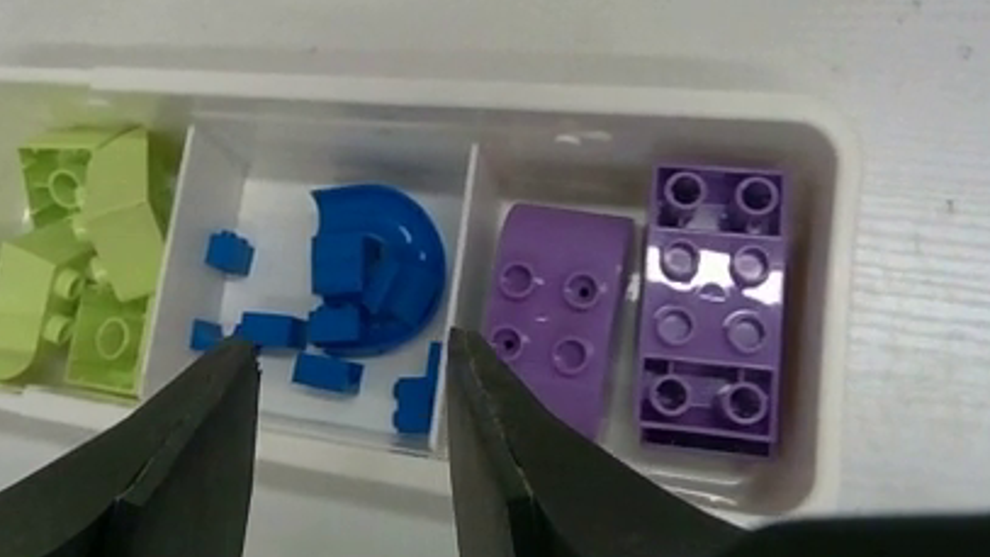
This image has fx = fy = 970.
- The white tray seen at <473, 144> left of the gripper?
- No
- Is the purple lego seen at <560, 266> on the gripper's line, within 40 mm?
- No
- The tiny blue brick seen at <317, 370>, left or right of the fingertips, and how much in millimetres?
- Left: 14 mm
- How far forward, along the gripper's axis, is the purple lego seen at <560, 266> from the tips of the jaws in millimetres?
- 64 mm
